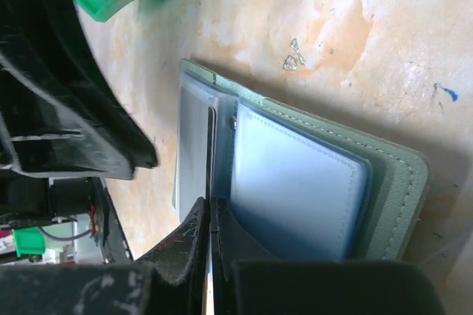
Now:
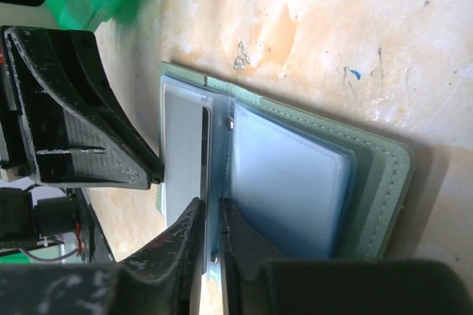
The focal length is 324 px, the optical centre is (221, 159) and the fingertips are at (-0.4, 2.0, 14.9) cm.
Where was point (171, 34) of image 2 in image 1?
[208, 22]
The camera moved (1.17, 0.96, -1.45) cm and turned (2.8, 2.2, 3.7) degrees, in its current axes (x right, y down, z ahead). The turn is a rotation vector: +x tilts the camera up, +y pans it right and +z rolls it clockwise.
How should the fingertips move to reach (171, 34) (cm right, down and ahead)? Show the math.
In image 1: (208, 22)
Lens distortion: small
Corrected for the turn = (208, 22) rotated by (-2.8, -2.2, -3.7) degrees = (188, 41)
Shift in x = 188 - 171 = 17 px
Pixels from centre = 188 - 221 = -33 px
Depth = (focal length * move right - pixels from centre * move ahead) / shift = (324 * 1.17 - (-33) * (-1.45)) / 17 = (379.08 - 47.85) / 17 = 331.23 / 17 = 19.5 cm
Right of the camera = (x - centre x) * depth / focal length = (171 - 221) * 19.5 / 324 = -3.0 cm
Down from the camera = (y - centre y) * depth / focal length = (34 - 159) * 19.5 / 324 = -7.5 cm
Offset = (right, down, depth) - fingertips = (-3.0, -7.5, 19.5) - (-0.4, 2.0, 14.9) = (-2.6, -9.5, 4.6) cm
If I closed now, would that point be between the fingertips? no
